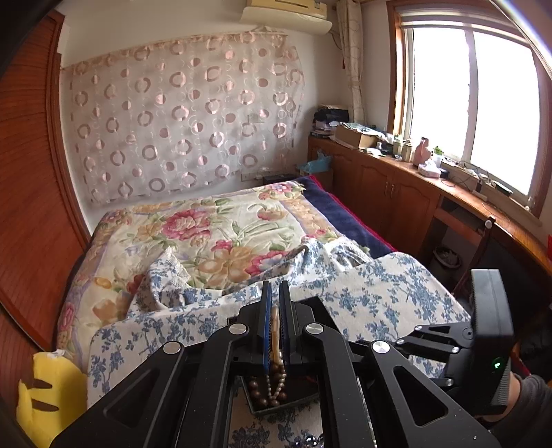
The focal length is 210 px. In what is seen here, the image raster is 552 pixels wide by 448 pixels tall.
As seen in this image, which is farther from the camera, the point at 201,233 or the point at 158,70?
the point at 158,70

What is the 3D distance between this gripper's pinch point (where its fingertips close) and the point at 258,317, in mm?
42

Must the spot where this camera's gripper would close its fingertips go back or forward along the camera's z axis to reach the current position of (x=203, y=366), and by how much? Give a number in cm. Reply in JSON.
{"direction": "back", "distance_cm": 7.3}

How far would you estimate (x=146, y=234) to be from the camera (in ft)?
3.202

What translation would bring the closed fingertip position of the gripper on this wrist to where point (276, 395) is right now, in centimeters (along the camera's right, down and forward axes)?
(0.1, 15.5, 6.7)

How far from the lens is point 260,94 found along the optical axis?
1.661 metres

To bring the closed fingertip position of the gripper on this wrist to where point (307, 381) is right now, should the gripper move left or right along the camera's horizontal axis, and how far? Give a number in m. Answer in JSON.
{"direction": "right", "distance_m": 0.039}

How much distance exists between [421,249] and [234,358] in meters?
1.551

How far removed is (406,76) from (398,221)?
4.481 feet

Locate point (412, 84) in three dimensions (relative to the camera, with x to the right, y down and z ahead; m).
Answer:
(1.222, -1.346, 1.236)

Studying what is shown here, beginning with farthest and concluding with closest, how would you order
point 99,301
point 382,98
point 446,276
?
point 382,98 > point 446,276 > point 99,301

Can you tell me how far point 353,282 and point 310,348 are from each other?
0.331m

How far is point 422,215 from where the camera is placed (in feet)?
3.715

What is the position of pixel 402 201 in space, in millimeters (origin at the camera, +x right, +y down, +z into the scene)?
(876, -226, 1265)

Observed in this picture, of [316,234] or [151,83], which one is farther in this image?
[151,83]

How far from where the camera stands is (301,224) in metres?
1.066

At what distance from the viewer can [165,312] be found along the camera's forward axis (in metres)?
0.316

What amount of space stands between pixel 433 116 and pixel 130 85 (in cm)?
258.4

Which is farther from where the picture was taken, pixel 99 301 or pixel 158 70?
pixel 158 70

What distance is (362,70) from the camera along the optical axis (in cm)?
148.8

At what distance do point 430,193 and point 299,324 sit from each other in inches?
54.17

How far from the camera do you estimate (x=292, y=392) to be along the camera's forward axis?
20.2 centimetres

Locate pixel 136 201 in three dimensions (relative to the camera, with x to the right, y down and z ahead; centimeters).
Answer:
(-135.1, -32.2, 172.2)

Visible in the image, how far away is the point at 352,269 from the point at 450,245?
154.2 centimetres

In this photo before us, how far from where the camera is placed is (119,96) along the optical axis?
1148 mm

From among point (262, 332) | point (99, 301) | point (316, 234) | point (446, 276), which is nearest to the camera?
point (262, 332)

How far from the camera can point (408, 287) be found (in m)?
0.351
